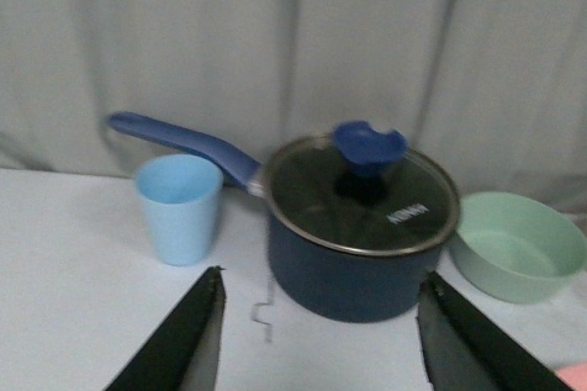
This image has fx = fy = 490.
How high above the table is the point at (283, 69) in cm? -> 16.4 cm
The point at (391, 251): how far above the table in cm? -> 9.1 cm
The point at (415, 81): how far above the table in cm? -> 16.0 cm
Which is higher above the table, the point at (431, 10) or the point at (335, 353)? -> The point at (431, 10)
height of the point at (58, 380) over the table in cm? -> 0.0 cm
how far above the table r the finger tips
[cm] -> 27.2 cm
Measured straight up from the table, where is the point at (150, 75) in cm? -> 15.2 cm
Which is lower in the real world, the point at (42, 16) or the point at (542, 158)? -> The point at (542, 158)
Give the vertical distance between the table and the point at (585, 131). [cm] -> 11.2 cm
